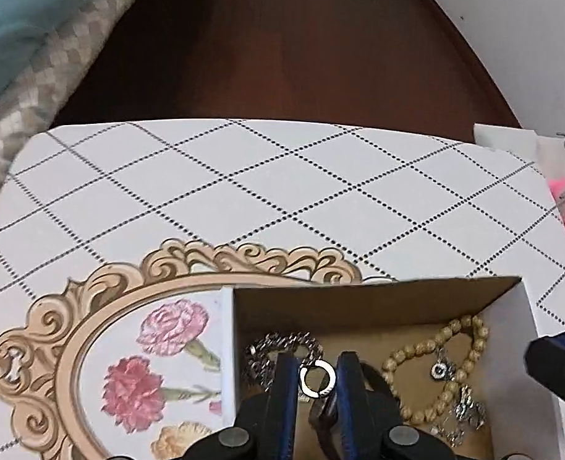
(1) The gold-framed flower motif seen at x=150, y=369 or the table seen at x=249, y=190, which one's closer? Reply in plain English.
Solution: The gold-framed flower motif is closer to the camera.
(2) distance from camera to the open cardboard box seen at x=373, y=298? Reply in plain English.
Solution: Roughly 20.3 cm from the viewpoint.
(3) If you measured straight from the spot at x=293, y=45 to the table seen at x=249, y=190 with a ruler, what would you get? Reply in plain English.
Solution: Looks like 111.4 cm.
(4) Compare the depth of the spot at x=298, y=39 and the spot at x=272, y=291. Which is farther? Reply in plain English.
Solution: The more distant is the spot at x=298, y=39.
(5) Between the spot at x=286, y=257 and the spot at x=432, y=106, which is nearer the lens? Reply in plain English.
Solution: The spot at x=286, y=257 is nearer the lens.
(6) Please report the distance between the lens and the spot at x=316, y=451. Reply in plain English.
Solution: About 19.8 cm from the camera.
